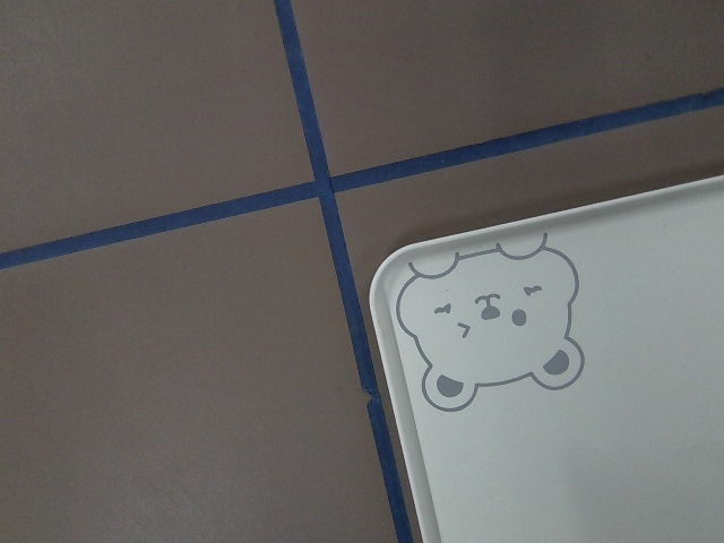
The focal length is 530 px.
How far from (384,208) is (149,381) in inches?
7.31

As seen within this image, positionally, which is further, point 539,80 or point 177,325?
point 177,325

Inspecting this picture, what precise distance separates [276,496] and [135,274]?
169 mm

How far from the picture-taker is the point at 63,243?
13.01 inches

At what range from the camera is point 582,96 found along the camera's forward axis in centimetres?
31.3

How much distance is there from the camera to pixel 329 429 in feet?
1.105

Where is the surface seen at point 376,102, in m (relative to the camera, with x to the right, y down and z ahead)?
(0.008, -0.104, 0.316)

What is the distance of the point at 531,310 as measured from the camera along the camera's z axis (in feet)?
1.063

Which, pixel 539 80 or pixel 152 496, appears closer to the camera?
pixel 539 80

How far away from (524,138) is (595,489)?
0.223 m

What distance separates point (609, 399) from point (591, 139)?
160mm

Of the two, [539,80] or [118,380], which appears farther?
[118,380]

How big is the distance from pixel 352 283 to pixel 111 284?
0.152m

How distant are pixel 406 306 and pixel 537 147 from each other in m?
0.124

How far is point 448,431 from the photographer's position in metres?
0.331

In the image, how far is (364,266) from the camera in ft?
1.071

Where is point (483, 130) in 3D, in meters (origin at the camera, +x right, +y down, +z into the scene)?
(0.073, -0.087, 0.316)

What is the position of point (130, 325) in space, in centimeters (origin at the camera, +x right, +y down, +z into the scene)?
(-14.7, 3.2, 33.4)

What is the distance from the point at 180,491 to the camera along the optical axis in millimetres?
344

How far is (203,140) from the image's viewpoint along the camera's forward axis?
12.66 inches

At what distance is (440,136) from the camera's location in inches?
12.50
